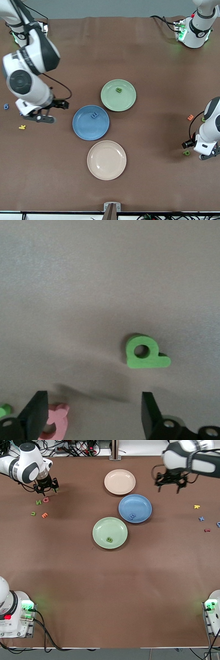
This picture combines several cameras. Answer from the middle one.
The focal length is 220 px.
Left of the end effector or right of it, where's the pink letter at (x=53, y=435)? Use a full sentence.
With the gripper as reference, the pink letter at (x=53, y=435) sits to the left.
